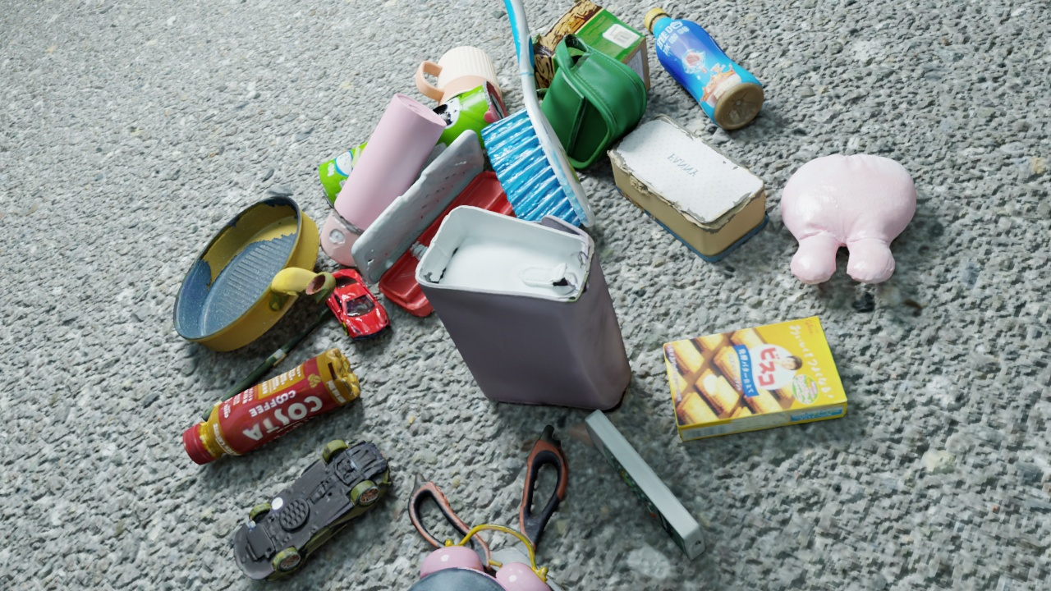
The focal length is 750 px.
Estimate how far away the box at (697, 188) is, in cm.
79.0
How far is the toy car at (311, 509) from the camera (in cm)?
69.1
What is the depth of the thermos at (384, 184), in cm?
85.0
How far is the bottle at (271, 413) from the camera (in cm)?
76.3
